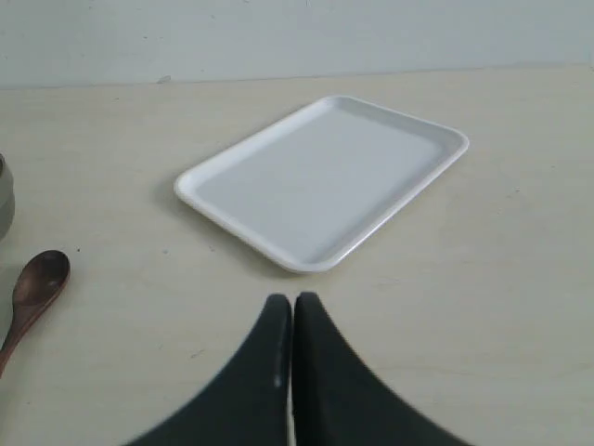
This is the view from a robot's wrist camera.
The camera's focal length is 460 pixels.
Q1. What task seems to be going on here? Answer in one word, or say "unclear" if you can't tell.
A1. Unclear

Q2. depth from camera for the wooden spoon located at (34, 293)
Report lengths in millimetres. Tell me briefly.
A2. About 338 mm.

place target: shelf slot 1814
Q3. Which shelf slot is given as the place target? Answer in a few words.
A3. Shelf slot 1814

Q4. Say how far the tool tip is from the tray located at (320, 181). Report lengths in millimetres. Tell me briefly.
A4. Approximately 326 mm.

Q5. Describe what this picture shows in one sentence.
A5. A dark gripper points towards an empty white tray on a pale wood-look surface, with a brown wooden spoon and part of a grey object at the left edge.

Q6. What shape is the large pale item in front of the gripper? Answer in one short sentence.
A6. It is a rectangle with rounded corners.

Q7. The wooden spoon located at (34, 293) sideways from the fingers: how far, in millimetres? Reply in plain English.
A7. For the wooden spoon located at (34, 293): 188 mm to the left.

